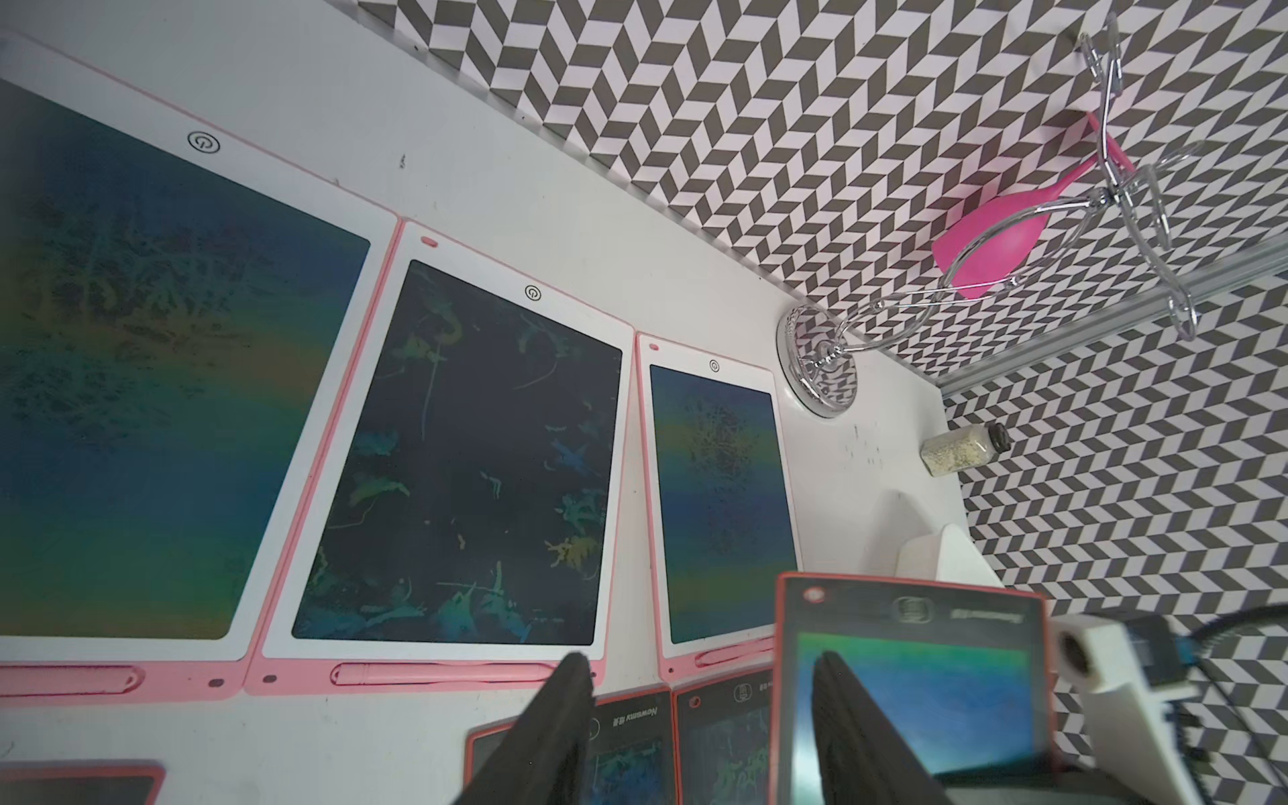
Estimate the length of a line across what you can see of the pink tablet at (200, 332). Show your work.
True size ≈ 30.7 cm
Edge pixels: (200, 120), (200, 698)
Size in the image = 698 - 120 = 578 px
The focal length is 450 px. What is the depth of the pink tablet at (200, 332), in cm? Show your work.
Distance from the camera = focal length · true size / size in the image = 450 · 30.7 / 578 = 23.9 cm
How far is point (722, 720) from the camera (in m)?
0.373
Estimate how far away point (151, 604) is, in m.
0.210
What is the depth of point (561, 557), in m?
0.331
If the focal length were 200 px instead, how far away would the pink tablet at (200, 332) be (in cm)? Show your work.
Distance from the camera = focal length · true size / size in the image = 200 · 30.7 / 578 = 10.6 cm
